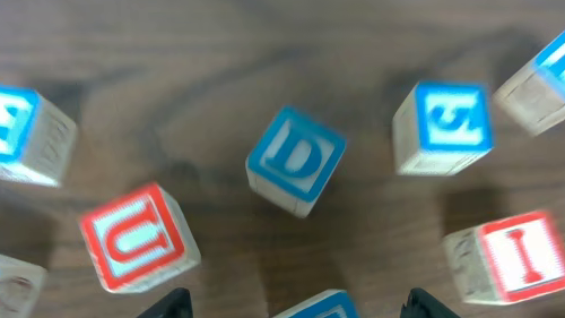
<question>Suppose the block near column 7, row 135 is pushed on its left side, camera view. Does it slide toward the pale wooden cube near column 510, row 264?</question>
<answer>yes</answer>
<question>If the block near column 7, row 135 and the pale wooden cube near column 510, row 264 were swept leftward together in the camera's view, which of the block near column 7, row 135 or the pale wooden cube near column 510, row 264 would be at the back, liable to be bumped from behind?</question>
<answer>the pale wooden cube</answer>
